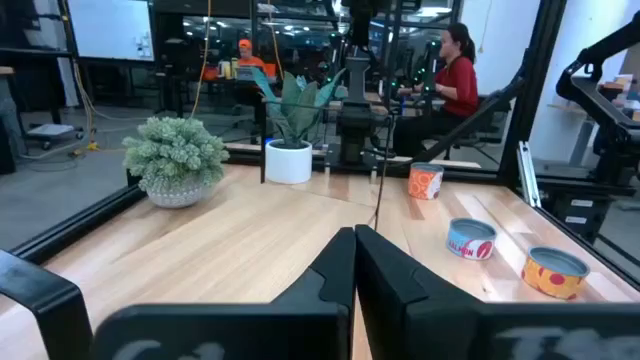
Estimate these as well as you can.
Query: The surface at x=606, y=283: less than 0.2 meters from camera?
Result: no
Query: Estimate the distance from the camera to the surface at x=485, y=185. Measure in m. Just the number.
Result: 0.74
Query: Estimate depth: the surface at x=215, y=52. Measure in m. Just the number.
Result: 4.26
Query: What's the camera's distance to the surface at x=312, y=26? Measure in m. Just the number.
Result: 3.90
